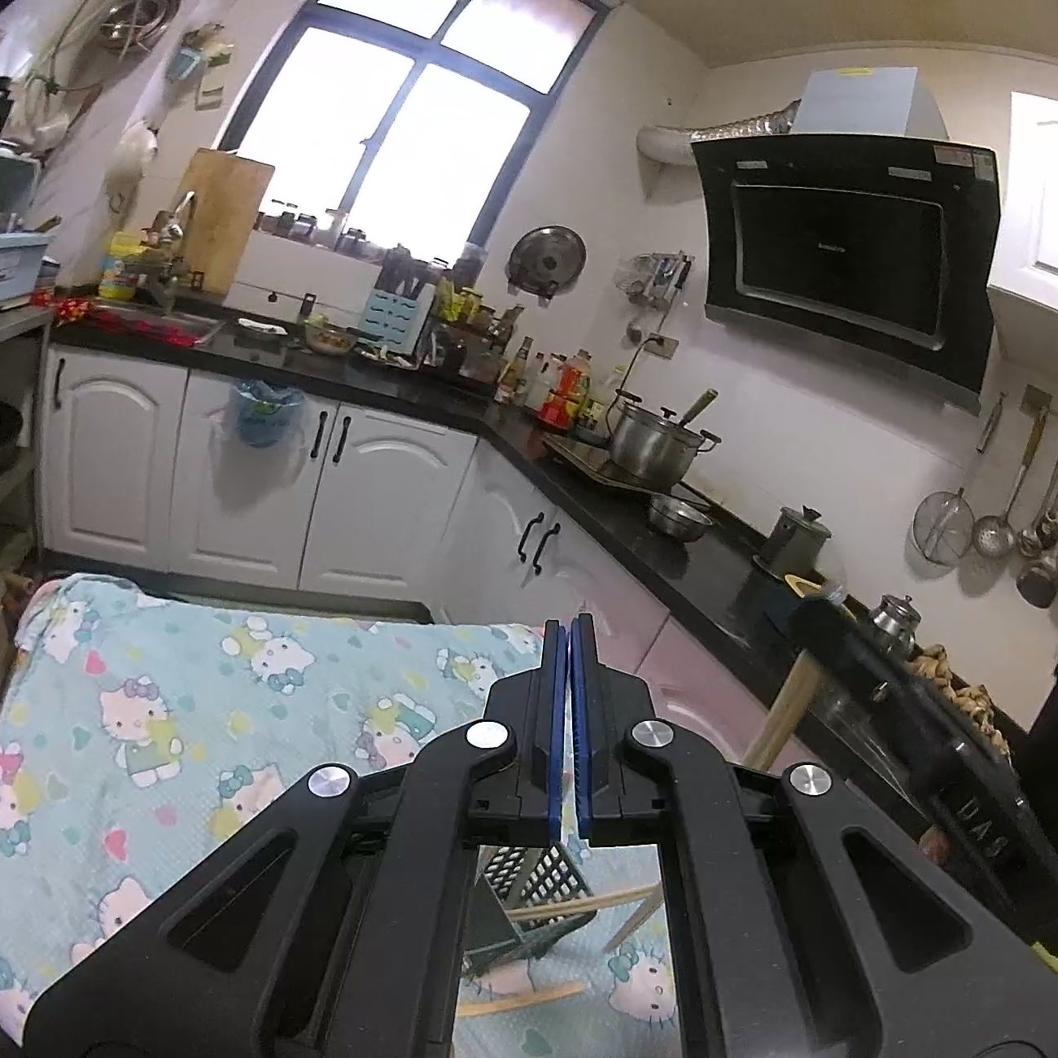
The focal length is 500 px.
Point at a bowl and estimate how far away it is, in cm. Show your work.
Location: (679, 517)
Edges: (650, 505), (704, 532)
Apparent size = sqrt((704 - 650)**2 + (532 - 505)**2) = 60 px
Physical size ~ 12.5 cm
Depth = focal length * physical size / apparent size = 500 * 12.5 / 60 = 104.2 cm
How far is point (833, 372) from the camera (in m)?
1.149
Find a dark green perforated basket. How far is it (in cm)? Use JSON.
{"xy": [535, 883], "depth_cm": 32.3}
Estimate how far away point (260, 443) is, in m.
1.020
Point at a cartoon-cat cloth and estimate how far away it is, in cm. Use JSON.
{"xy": [179, 715], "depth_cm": 36.2}
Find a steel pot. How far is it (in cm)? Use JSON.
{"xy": [654, 443], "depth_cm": 120.1}
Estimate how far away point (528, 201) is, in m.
1.653
